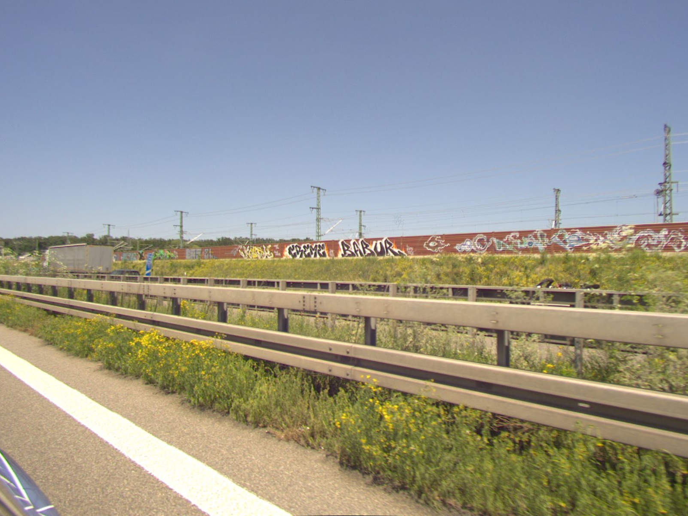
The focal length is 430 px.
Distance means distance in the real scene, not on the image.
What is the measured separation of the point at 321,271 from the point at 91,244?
75.6ft

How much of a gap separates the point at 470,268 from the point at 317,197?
115 ft

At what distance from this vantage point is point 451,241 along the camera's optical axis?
40999mm

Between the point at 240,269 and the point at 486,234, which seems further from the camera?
the point at 240,269

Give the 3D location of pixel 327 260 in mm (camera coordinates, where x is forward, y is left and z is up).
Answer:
(49700, 1824, -301)

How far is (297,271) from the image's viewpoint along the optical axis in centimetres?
5002

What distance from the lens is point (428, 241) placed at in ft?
140

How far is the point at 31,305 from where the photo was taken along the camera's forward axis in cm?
1069

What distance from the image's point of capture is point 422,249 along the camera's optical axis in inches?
1694

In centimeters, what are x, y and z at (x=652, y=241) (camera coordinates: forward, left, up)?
(3022, -2202, 115)

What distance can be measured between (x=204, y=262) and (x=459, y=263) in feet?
144

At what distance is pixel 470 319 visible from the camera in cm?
1325

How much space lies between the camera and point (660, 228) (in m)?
29.9

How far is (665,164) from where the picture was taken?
36069 millimetres

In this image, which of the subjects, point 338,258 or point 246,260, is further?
point 246,260

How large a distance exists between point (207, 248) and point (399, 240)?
38.7 metres

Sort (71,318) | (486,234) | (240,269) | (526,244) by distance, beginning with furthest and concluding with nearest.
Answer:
1. (240,269)
2. (486,234)
3. (526,244)
4. (71,318)

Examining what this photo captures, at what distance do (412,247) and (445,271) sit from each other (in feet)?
25.0

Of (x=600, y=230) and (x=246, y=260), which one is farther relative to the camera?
(x=246, y=260)

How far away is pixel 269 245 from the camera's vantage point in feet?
196

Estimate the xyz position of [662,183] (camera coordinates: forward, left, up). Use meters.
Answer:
(37.33, -28.07, 6.36)

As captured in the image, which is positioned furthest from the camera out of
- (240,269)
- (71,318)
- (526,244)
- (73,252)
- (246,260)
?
(246,260)

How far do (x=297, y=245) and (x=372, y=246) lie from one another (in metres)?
12.7
